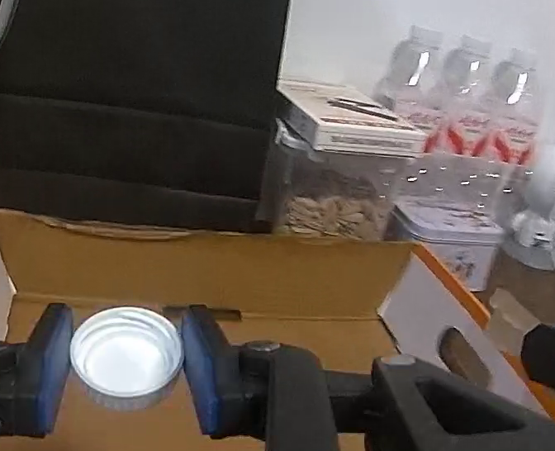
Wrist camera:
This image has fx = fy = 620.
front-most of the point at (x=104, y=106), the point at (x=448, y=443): the point at (x=448, y=443)
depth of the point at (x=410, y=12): 607 millimeters
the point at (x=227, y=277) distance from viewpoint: 451 millimeters
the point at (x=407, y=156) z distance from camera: 493 millimeters
